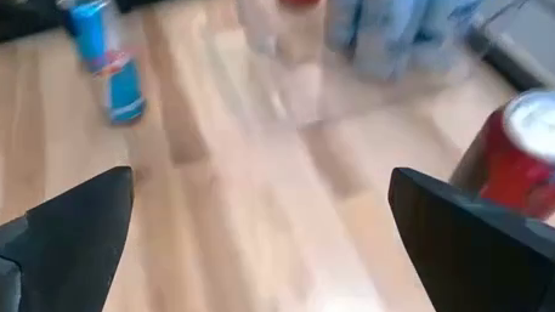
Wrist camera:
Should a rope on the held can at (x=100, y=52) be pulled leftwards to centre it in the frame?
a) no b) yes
a) no
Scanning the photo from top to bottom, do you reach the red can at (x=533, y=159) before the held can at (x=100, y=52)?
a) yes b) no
b) no
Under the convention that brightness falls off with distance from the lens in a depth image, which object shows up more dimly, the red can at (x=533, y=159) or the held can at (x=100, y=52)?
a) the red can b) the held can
b) the held can
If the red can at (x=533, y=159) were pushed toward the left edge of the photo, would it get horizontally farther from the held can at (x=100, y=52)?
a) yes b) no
b) no
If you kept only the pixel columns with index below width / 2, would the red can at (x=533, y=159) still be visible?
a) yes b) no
b) no
